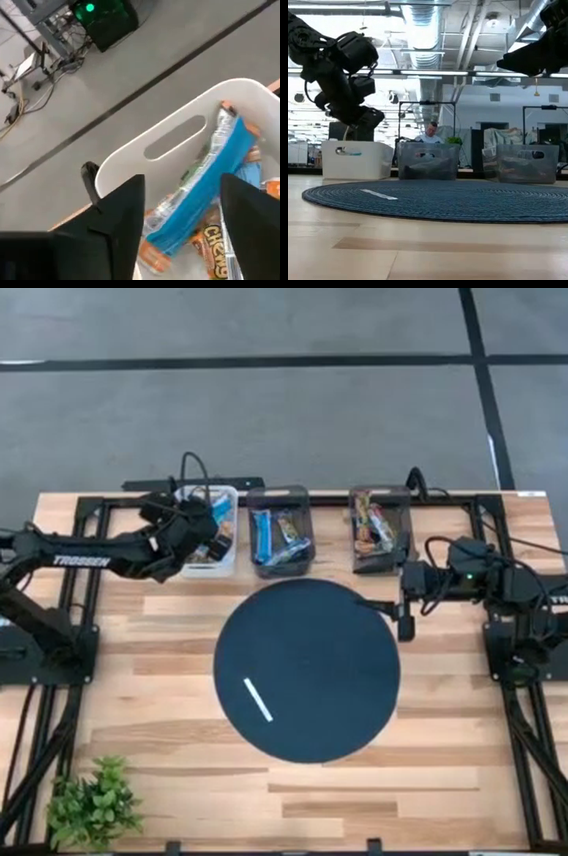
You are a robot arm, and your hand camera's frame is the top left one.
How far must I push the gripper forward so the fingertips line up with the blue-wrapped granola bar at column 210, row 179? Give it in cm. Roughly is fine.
Roughly 7 cm ahead of the tips.
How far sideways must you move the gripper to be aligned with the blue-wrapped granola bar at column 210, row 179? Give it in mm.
Looks like 26 mm right.
